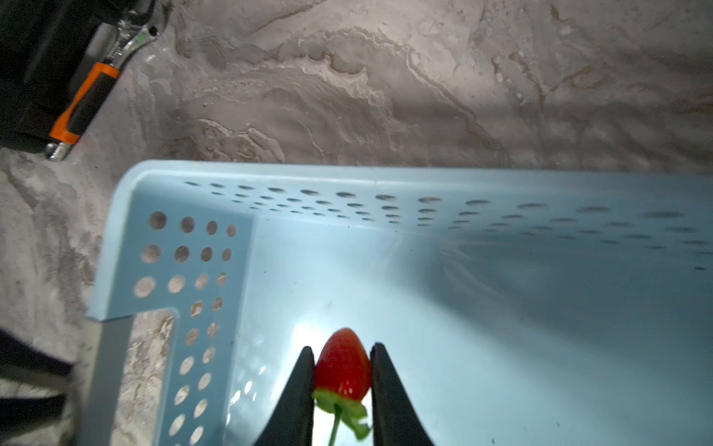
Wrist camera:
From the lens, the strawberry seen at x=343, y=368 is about 7.7 centimetres away.
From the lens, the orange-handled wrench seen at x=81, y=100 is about 26.1 centimetres away.
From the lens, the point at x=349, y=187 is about 8.7 centimetres away.
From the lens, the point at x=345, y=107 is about 18.0 centimetres away.
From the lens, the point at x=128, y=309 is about 12.2 centimetres away.
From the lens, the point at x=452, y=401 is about 13.7 centimetres away.
